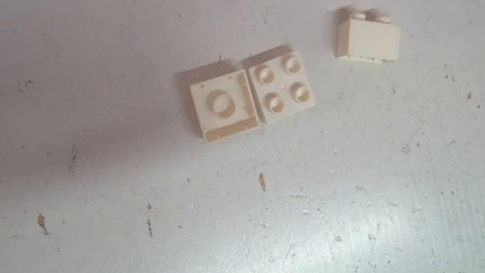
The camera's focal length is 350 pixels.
Operator: To start with the rightmost of the two items in the image, which should the arm pick up, the studs-up white brick located at 367,38 or the white lego located at 221,95?
1. the studs-up white brick
2. the white lego
Robot: 1
Operator: To reach the studs-up white brick located at 367,38 from the image centre, should the gripper move towards or away from the image's left edge?
1. away from
2. towards
Robot: 1
